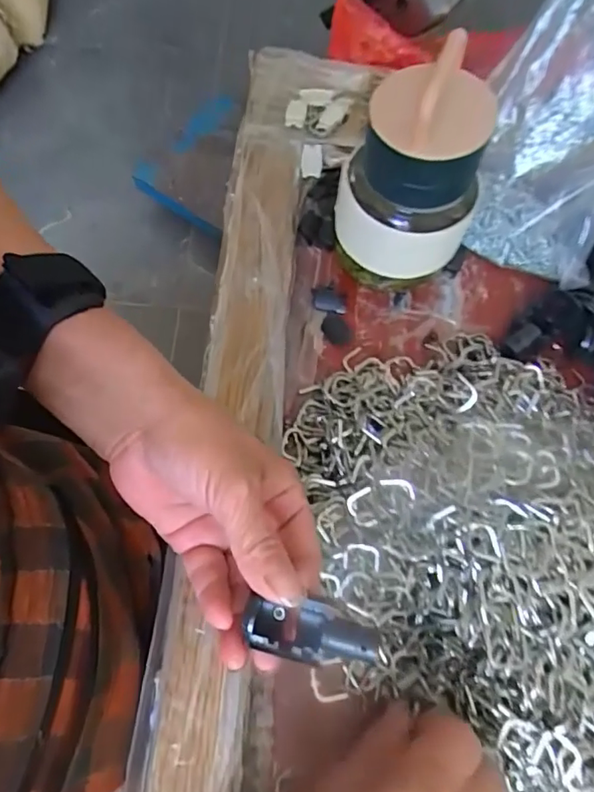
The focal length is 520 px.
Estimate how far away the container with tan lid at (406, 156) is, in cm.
28.1
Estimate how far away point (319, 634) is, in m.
0.20
